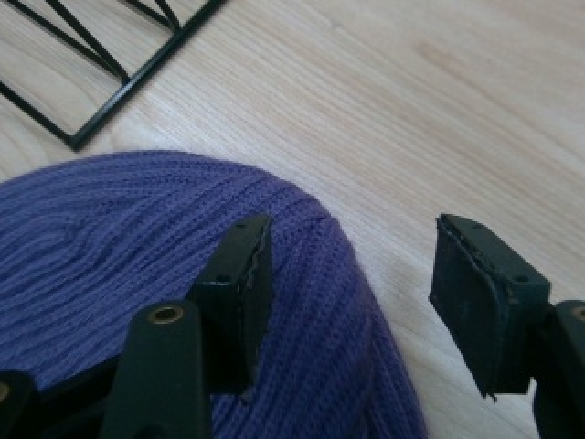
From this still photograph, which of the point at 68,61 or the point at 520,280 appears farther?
the point at 68,61

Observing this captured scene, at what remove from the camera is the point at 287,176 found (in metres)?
0.15

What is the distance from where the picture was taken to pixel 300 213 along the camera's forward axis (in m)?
0.13

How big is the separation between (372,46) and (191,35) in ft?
0.25

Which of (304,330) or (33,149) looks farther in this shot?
(33,149)

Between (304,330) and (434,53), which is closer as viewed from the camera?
(304,330)

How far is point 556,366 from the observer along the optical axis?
61mm

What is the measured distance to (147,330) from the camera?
0.212ft

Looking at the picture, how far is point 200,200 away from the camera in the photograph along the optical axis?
0.437 ft

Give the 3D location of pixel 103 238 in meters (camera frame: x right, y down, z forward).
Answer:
(-0.060, 0.006, 0.131)

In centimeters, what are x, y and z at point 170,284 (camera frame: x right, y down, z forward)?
(-3.7, 2.0, 12.4)

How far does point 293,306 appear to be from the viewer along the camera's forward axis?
10.9 centimetres

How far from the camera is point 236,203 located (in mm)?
132

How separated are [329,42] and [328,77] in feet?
0.06

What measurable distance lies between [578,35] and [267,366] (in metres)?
0.17

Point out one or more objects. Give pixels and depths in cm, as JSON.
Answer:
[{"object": "hat", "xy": [70, 275], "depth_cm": 12.9}]

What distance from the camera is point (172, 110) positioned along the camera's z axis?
163 mm

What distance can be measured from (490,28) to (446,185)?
7.4 centimetres
